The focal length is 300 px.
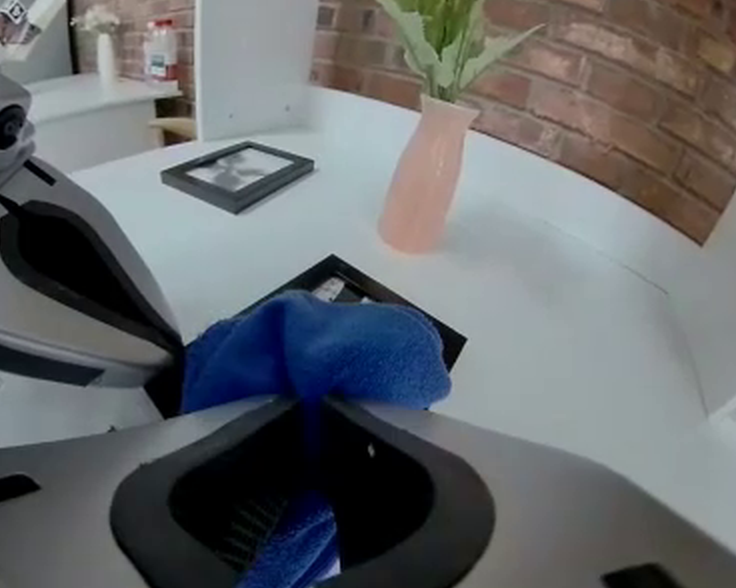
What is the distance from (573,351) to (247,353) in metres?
0.247

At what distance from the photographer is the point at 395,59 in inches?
17.77

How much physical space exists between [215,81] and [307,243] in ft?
1.031

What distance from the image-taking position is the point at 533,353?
0.222 m

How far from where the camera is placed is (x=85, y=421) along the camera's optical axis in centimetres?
10.5

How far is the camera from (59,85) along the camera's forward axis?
27.88 inches

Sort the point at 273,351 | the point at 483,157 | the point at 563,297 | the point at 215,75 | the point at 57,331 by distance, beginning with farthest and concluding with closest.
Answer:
the point at 483,157 > the point at 215,75 > the point at 563,297 > the point at 273,351 > the point at 57,331

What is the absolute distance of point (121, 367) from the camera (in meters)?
0.092

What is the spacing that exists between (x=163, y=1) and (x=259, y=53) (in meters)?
0.787

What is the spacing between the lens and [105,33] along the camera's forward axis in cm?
65.6

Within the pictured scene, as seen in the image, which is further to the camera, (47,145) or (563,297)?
(47,145)

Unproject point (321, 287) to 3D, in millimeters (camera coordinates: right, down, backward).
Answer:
(-31, -4, -199)

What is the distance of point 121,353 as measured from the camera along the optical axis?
92 millimetres

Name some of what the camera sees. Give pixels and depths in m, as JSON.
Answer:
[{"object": "blue cloth", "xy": [317, 347], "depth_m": 0.112}]

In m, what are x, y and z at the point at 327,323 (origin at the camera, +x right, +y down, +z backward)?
(-0.016, 0.012, -0.119)

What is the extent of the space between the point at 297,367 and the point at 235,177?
0.868 feet

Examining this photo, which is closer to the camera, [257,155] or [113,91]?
[257,155]

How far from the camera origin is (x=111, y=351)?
0.288 ft
